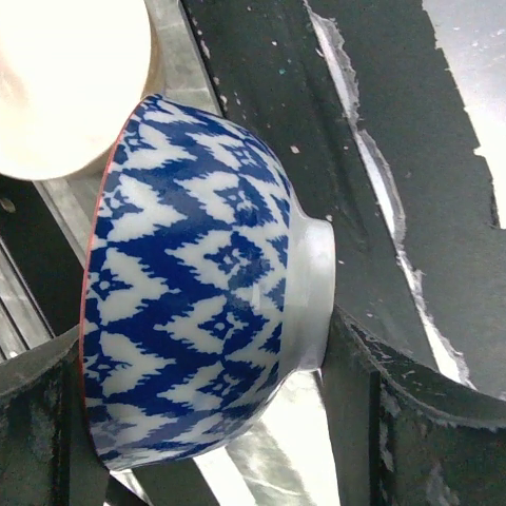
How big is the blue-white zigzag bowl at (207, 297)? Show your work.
Real span ≈ 8.9 cm
Opposite edges: (182, 458), (235, 124)
Span in pixels = √((235 − 182)² + (458 − 124)²) = 338 px
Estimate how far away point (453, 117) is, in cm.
22.6
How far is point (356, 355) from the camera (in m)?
0.100
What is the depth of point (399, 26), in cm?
23.0
